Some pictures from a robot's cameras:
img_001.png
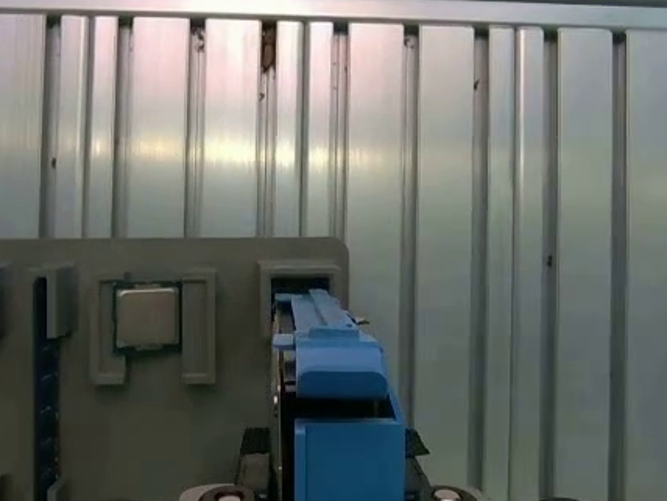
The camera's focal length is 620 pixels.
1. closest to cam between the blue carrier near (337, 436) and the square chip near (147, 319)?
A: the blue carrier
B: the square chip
A
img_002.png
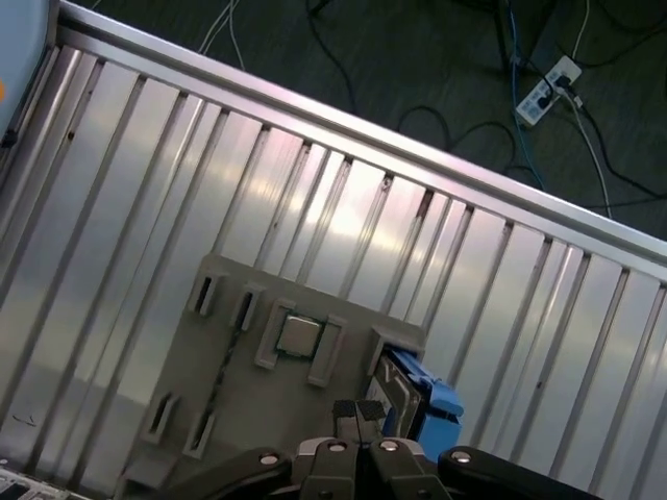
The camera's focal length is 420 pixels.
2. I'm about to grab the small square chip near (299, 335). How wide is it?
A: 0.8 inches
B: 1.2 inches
B
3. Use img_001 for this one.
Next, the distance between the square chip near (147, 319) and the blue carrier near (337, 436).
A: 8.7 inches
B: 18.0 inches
A
